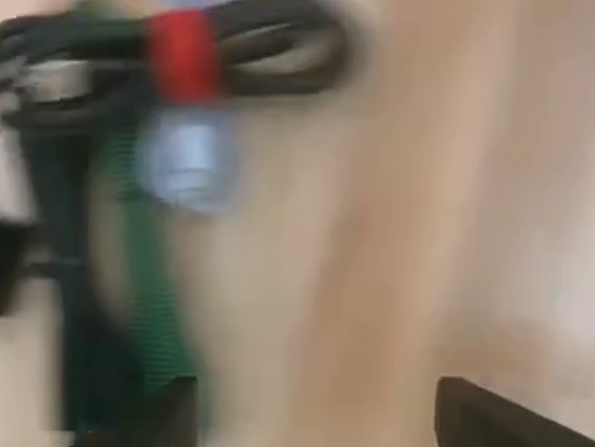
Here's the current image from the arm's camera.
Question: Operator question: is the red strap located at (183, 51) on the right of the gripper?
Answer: no

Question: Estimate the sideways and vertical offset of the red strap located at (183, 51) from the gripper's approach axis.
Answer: left: 3.6 cm, up: 6.4 cm

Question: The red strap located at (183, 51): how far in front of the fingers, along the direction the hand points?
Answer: 10.4 cm

